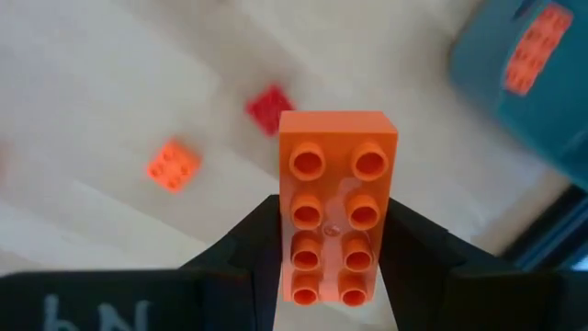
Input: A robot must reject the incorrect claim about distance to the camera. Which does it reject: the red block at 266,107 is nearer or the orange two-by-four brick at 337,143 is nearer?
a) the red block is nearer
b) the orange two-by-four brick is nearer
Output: a
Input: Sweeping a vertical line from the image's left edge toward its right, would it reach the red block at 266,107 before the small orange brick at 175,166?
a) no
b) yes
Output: a
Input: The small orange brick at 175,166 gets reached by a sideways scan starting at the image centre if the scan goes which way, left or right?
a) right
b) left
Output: b
